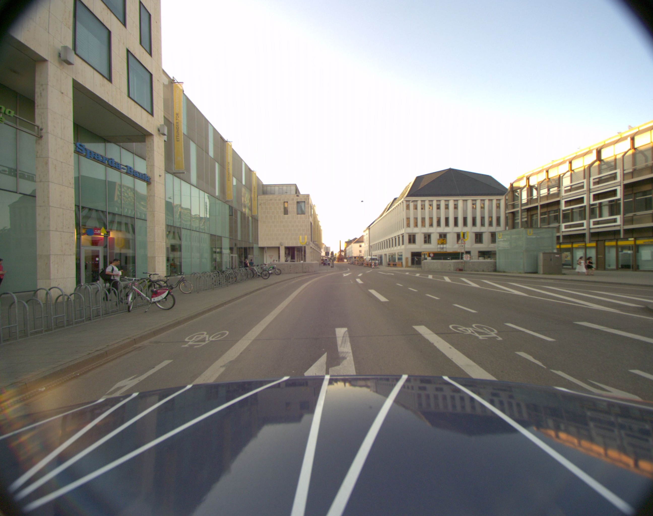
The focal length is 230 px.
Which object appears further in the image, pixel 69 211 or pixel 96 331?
pixel 69 211

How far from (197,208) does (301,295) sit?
19.0 meters

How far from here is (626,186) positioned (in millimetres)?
20959

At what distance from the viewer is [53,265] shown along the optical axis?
868 centimetres

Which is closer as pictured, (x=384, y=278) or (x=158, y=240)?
(x=158, y=240)

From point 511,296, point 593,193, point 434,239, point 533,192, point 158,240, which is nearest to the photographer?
point 511,296

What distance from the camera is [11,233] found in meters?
9.91

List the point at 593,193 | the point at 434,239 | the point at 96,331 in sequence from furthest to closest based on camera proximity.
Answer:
the point at 434,239 > the point at 593,193 > the point at 96,331

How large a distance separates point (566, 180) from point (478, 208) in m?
14.4

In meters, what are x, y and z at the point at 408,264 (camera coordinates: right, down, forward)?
(15.28, 0.69, 43.30)

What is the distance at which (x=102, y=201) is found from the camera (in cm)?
1391

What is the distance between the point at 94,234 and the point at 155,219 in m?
3.29

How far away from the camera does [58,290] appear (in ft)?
28.9

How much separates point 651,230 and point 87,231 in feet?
136

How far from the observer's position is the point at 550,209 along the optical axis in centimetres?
2801

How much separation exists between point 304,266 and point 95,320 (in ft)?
65.8

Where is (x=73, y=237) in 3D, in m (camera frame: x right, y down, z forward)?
(-10.38, -0.93, 9.37)

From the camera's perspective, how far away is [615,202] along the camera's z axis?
22.0 metres

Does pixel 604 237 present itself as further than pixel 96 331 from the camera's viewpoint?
Yes

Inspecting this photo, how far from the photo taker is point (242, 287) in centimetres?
1407

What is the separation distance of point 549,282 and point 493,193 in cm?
3679

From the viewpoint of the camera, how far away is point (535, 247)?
2029cm

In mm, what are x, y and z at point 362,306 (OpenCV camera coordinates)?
(1181, 1536, 7714)
